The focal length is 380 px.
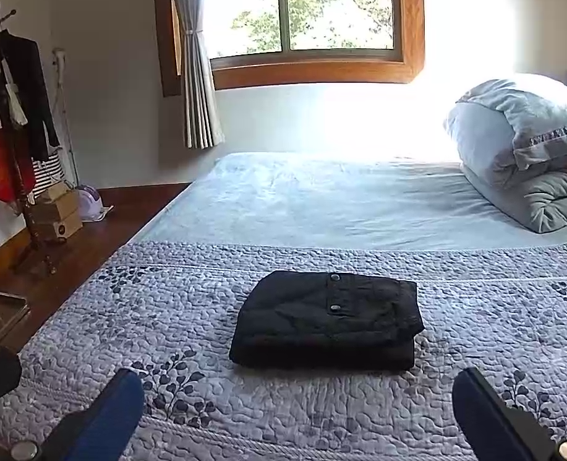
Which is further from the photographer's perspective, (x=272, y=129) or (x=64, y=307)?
(x=272, y=129)

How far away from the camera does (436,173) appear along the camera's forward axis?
1.544 m

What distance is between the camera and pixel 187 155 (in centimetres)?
257.7

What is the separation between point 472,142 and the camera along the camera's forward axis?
1.282 meters

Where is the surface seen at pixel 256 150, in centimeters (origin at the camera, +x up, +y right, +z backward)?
(52.5, -17.6, -245.5)

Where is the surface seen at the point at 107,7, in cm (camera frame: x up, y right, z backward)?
(160.9, -125.0, -213.9)

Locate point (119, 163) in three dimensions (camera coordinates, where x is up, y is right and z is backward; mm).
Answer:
(536, -1259, -2692)

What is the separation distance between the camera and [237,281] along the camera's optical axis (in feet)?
2.991

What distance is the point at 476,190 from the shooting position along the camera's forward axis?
136.9 cm

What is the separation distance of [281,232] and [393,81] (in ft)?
4.849

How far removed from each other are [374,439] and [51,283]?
2.051 metres

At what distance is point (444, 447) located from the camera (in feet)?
1.478

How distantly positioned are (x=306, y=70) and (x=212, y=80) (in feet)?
1.925

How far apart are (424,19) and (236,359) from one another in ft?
7.157

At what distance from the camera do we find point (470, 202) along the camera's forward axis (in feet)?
4.200

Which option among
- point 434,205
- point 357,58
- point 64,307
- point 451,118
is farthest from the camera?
point 357,58

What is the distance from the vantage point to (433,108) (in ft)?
7.015

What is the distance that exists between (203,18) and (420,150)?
156.7 centimetres

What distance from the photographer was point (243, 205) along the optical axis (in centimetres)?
138.3

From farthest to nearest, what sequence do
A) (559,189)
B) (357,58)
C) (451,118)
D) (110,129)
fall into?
(110,129) → (357,58) → (451,118) → (559,189)

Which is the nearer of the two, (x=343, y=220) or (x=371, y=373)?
(x=371, y=373)

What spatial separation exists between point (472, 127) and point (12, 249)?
275.6cm

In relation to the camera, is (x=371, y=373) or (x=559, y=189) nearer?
(x=371, y=373)
